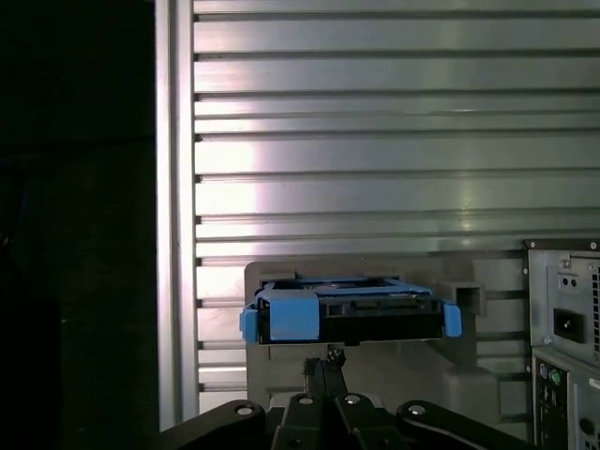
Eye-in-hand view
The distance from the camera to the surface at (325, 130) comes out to thirty-six centimetres.
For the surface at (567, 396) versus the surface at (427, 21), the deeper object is the surface at (427, 21).
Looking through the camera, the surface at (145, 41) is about one hundred seventeen centimetres away.
